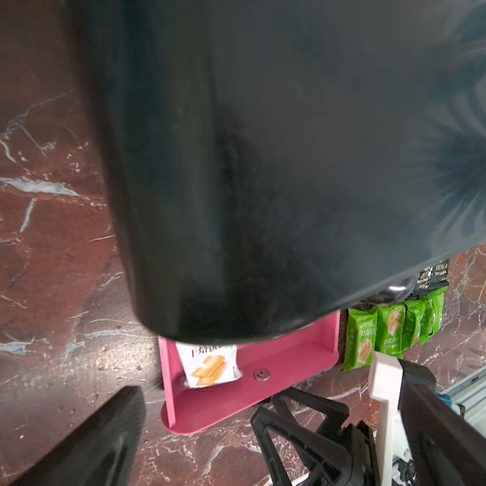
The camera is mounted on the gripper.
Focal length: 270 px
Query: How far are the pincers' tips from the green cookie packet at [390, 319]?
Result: Approx. 12.5 inches.
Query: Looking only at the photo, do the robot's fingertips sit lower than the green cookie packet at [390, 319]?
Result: Yes.
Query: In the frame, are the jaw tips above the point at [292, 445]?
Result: Yes.
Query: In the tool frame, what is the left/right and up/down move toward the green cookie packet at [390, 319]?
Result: Right 6.3 inches, down 6.5 inches.
